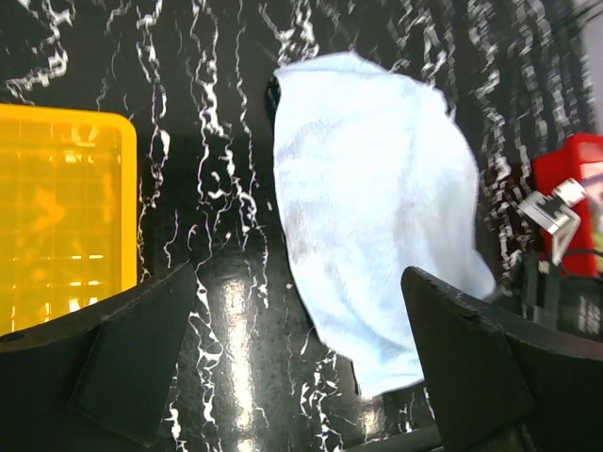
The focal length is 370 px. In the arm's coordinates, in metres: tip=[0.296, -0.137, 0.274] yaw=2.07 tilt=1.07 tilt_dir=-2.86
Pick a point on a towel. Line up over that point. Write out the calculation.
Towel: at (375, 171)
Spot straight below the gripper: (210, 284)
Offset right in the picture ≈ 0.202 m
Offset up in the picture ≈ 0.149 m
Picture right, in the arm's axes = (cos(yaw), sin(yaw)) = (cos(2.07), sin(2.07)) = (-0.479, 0.878)
Picture up, in the arm's axes = (-sin(yaw), cos(yaw)) = (-0.878, -0.479)
Move = offset right · picture right + offset up · picture up = 0.202 · (-0.479, 0.878) + 0.149 · (-0.878, -0.479) = (-0.228, 0.106) m
New position = tip + move = (0.296, -0.137) + (-0.228, 0.106) = (0.068, -0.031) m
Distance to move = √((-0.228)² + 0.106²) = 0.251 m
Lined up already (within 0.02 m)? 0.251 ≥ 0.02, so no
